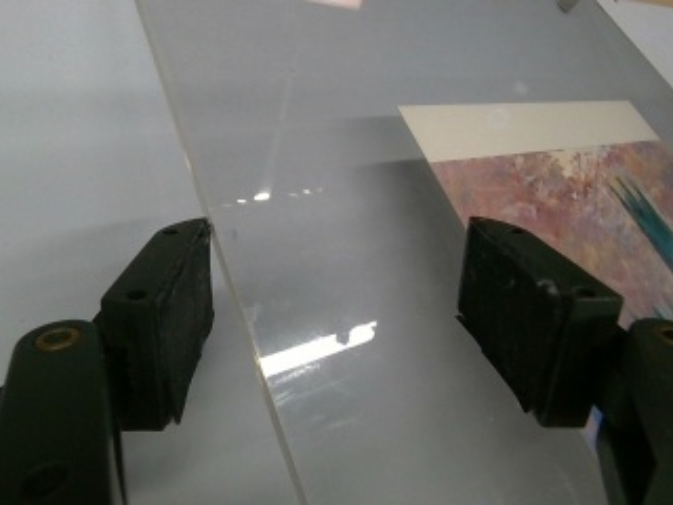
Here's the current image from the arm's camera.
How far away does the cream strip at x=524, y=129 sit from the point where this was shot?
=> The camera is 16.4 cm from the cream strip at x=524, y=129.
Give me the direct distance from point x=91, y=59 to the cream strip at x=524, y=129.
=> Roughly 14.3 cm.
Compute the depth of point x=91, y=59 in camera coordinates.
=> Its depth is about 12.9 cm.
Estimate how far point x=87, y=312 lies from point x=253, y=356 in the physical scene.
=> roughly 4.3 cm
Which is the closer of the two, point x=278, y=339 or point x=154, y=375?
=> Going with point x=154, y=375.
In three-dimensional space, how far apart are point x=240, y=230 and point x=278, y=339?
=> Estimated: 3.4 cm.
